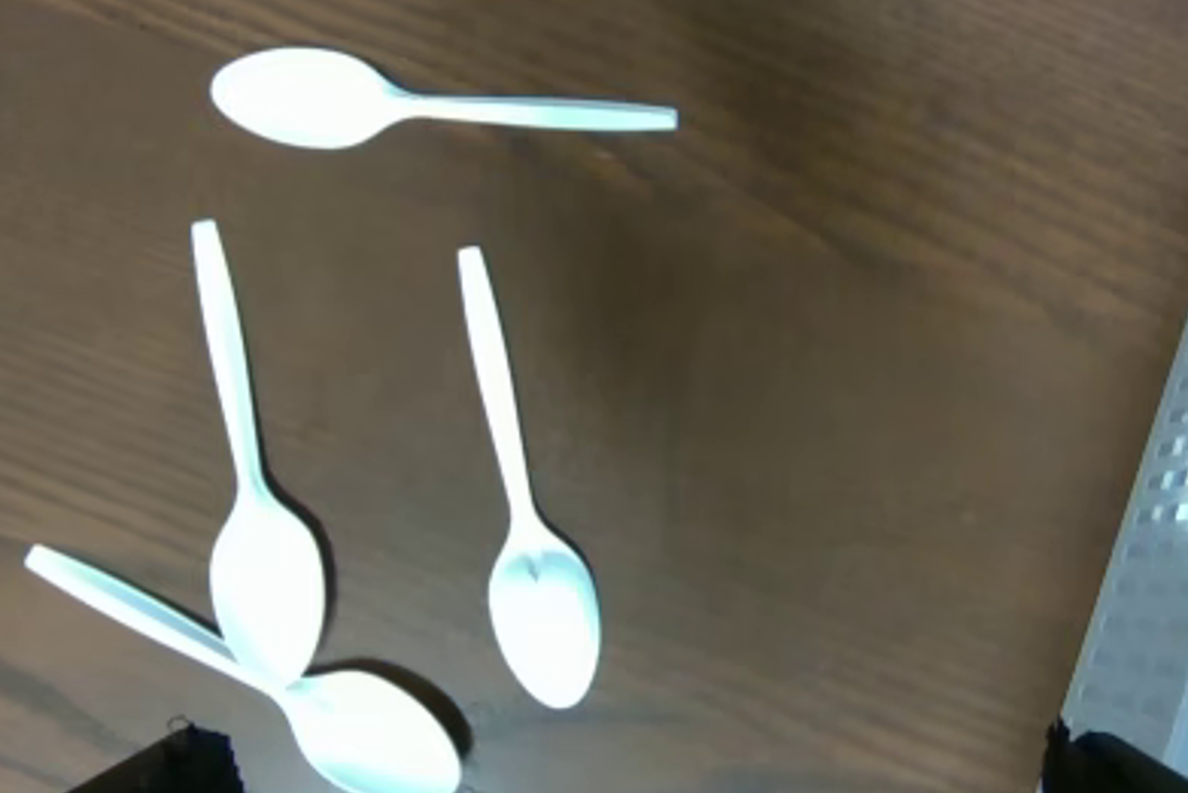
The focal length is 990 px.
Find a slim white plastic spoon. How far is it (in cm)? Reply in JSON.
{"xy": [372, 739], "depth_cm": 33.7}
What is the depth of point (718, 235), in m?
0.378
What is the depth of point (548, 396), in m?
0.363
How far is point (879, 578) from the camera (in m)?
0.366
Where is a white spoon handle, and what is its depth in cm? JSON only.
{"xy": [211, 262], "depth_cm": 35.8}
